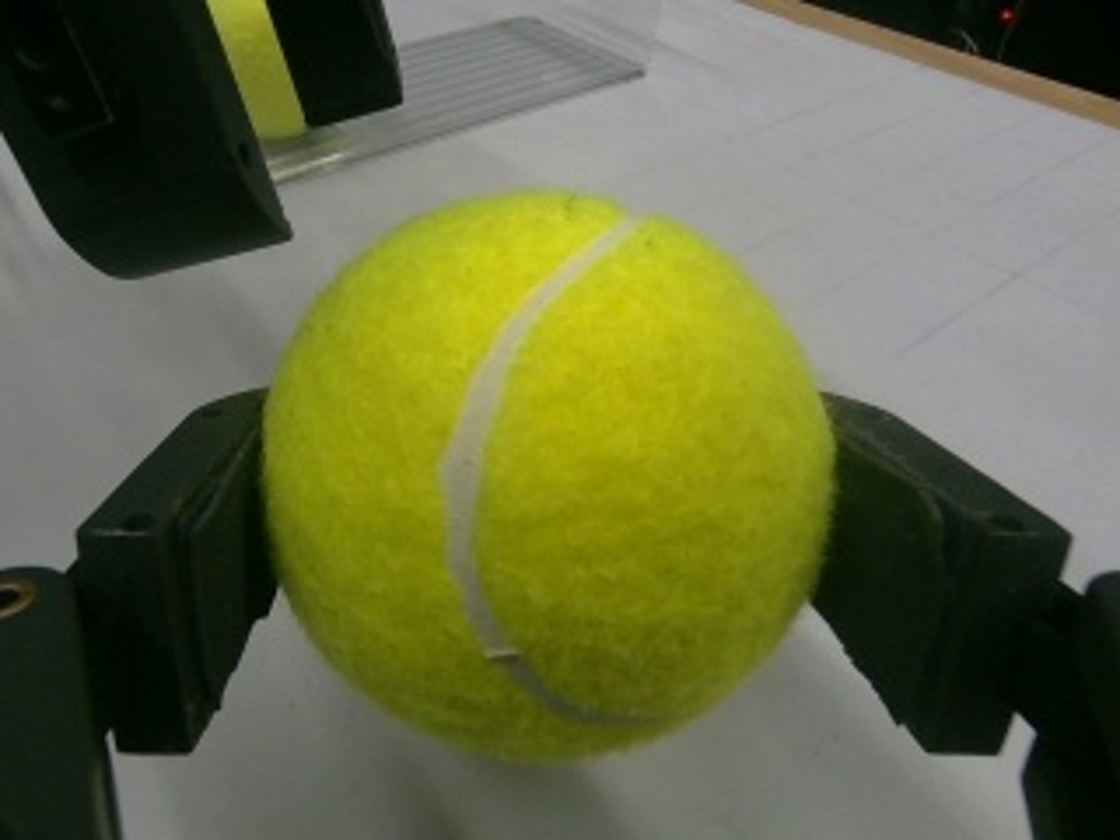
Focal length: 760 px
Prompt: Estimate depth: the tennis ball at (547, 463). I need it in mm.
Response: Around 53 millimetres.

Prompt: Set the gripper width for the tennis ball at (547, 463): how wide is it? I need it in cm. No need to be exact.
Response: Probably around 5 centimetres.

